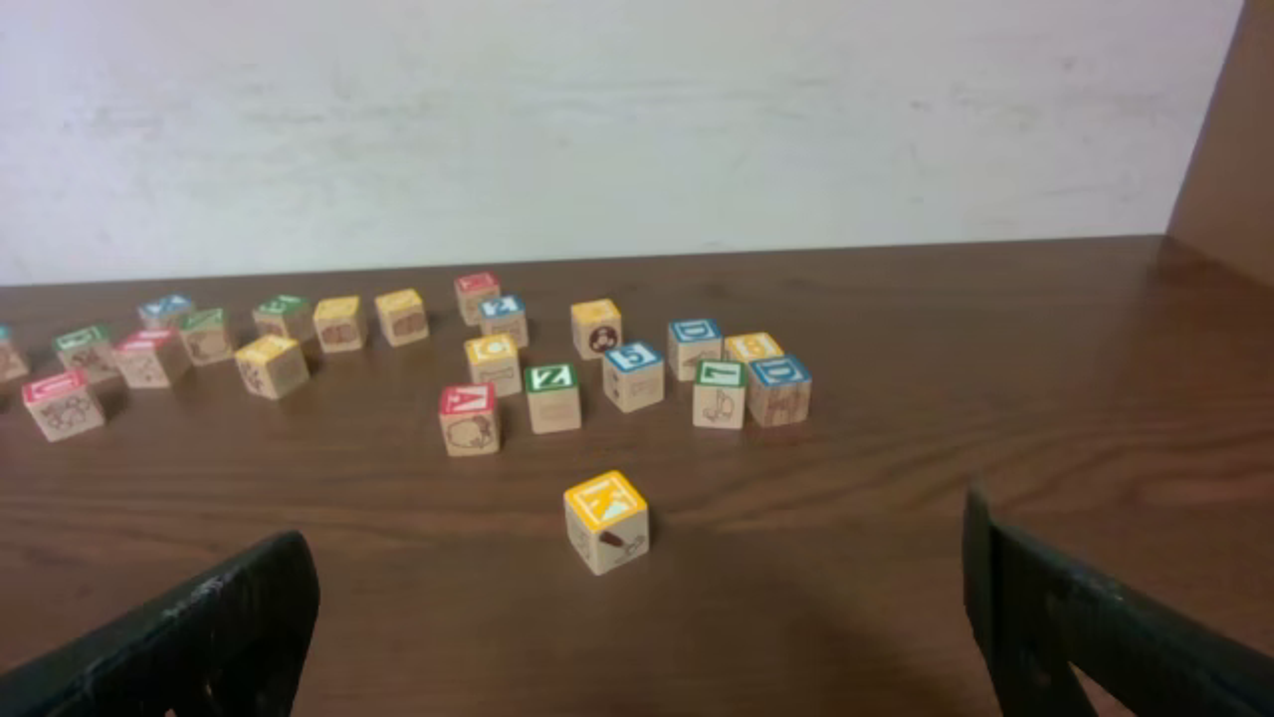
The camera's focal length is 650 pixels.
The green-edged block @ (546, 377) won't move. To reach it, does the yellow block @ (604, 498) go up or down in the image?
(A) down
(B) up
B
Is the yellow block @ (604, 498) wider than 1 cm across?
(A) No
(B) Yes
B
